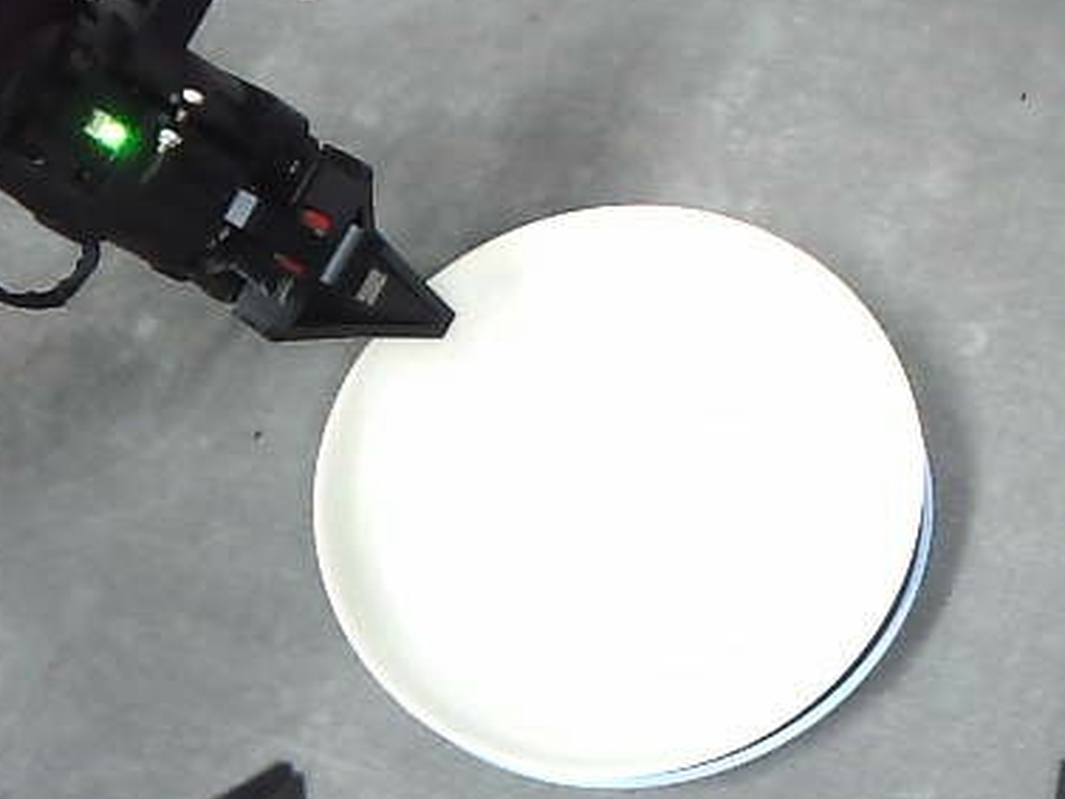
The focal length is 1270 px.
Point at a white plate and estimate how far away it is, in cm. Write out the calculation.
Pixel: (617, 512)
Opposite edges: (409, 711), (837, 284)
Size in pixels = sqrt((837 - 409)^2 + (711 - 284)^2) = 605 px
Actual size ≈ 21.0 cm
Depth = focal length * actual size / size in pixels = 1270 * 21.0 / 605 = 44.1 cm
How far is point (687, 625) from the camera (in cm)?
42.7
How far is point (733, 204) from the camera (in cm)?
52.4
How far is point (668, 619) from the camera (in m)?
0.429
